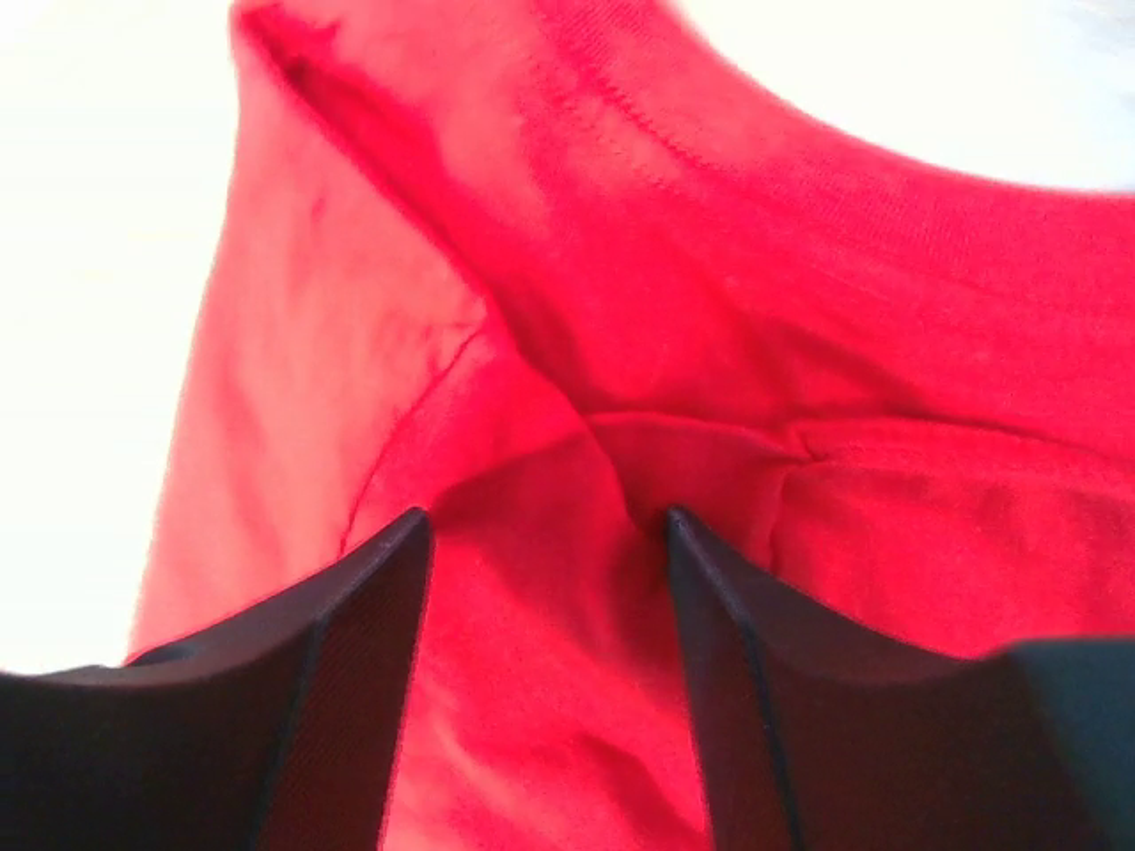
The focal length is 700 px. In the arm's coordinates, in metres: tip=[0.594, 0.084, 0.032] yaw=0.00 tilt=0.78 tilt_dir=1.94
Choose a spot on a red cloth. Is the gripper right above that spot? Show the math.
Red cloth: pixel (554, 284)
Spot straight below the gripper: (544, 521)
Error right in the image ≈ 0.003 m
Error up in the image ≈ 0.050 m
Image right, in the arm's axes = (cos(yaw), sin(yaw)) = (cos(0.00), sin(0.00)) = (1.000, 0.000)
Image up, in the arm's axes = (-sin(yaw), cos(yaw)) = (0.000, 1.000)
Move = error right × image right + error up × image up = 0.003 × (1.000, 0.000) + 0.050 × (0.000, 1.000) = (0.003, 0.050) m
New position = tip + move = (0.594, 0.084) + (0.003, 0.050) = (0.597, 0.134) m
Distance to move = √(0.003² + 0.050²) = 0.050 m
Lined up (within 0.02 m)? 0.050 ≥ 0.02, so no
